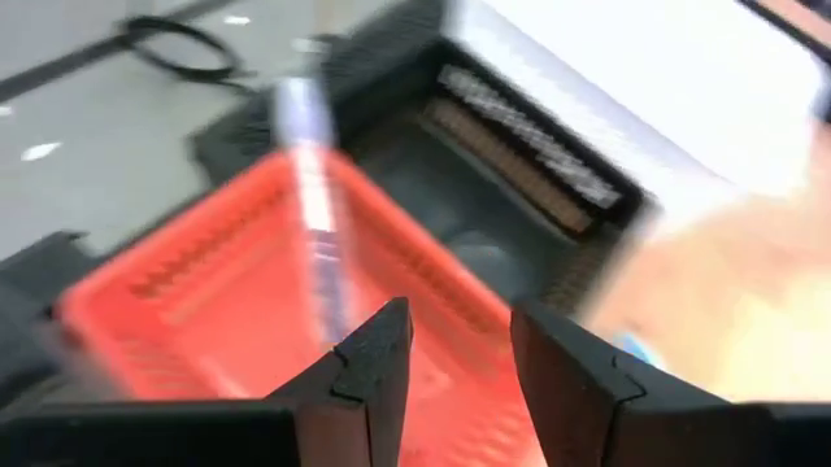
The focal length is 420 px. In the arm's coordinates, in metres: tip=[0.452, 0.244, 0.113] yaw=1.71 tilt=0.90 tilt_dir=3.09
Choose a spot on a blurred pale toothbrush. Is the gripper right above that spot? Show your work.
Blurred pale toothbrush: at (314, 195)
Where the gripper would land: (391, 387)
Offset right in the picture ≈ -0.044 m
Offset up in the picture ≈ 0.064 m
Picture right, in the arm's axes = (cos(yaw), sin(yaw)) = (cos(1.71), sin(1.71)) = (-0.139, 0.990)
Picture up, in the arm's axes = (-sin(yaw), cos(yaw)) = (-0.990, -0.139)
Move = offset right × picture right + offset up × picture up = -0.044 × (-0.139, 0.990) + 0.064 × (-0.990, -0.139) = (-0.057, -0.052) m
New position = tip + move = (0.452, 0.244) + (-0.057, -0.052) = (0.395, 0.192) m
Length of the move = √((-0.057)² + (-0.052)²) = 0.077 m
Lined up (within 0.02 m)? 0.077 ≥ 0.02, so no
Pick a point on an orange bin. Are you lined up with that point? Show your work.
Orange bin: at (195, 299)
Where the gripper would land: (391, 387)
Offset right in the picture ≈ -0.092 m
Offset up in the picture ≈ 0.031 m
Picture right, in the arm's axes = (cos(yaw), sin(yaw)) = (cos(1.71), sin(1.71)) = (-0.139, 0.990)
Picture up, in the arm's axes = (-sin(yaw), cos(yaw)) = (-0.990, -0.139)
Move = offset right × picture right + offset up × picture up = -0.092 × (-0.139, 0.990) + 0.031 × (-0.990, -0.139) = (-0.018, -0.095) m
New position = tip + move = (0.452, 0.244) + (-0.018, -0.095) = (0.434, 0.149) m
Length of the move = √((-0.018)² + (-0.095)²) = 0.097 m
Lined up (within 0.02 m)? 0.097 ≥ 0.02, so no
